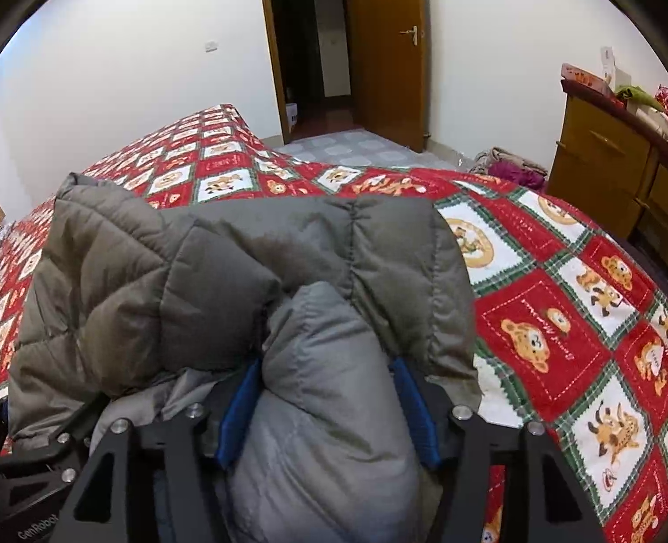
What is the distance between the camera and pixel column 141, row 238, in mm? 90 mm
How far does pixel column 540, row 230 lie from the point of view of this shot, in mm? 193 mm
From the camera, how far is pixel column 466, row 202, in mm? 232 mm
Which is further into the scene, pixel column 136, row 260 or pixel column 270, row 70? pixel column 270, row 70
Which one is closer to the lens, pixel column 211, row 118 or pixel column 172, row 183, in this image? pixel column 172, row 183
I want to know how far pixel column 172, row 183 is from pixel column 466, row 202. Answer in mm. 448 mm
